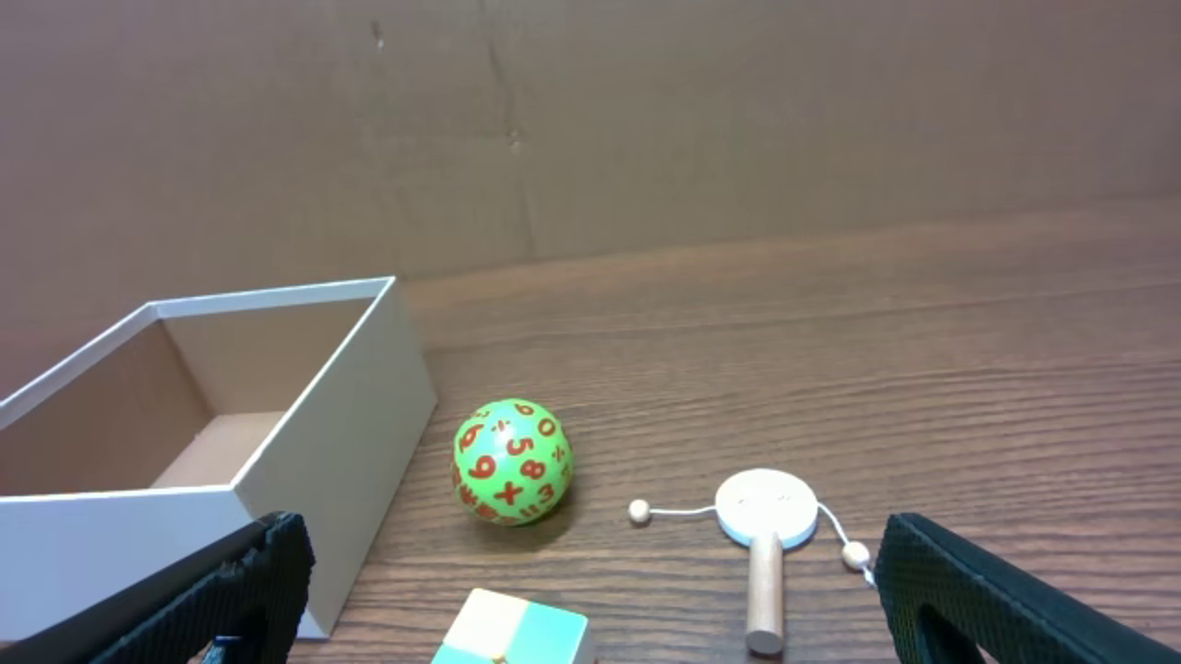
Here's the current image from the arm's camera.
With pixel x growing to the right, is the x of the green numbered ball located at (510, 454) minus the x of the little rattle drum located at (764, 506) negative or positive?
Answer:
Negative
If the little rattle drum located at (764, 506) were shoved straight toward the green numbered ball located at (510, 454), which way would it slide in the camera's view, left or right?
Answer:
Left
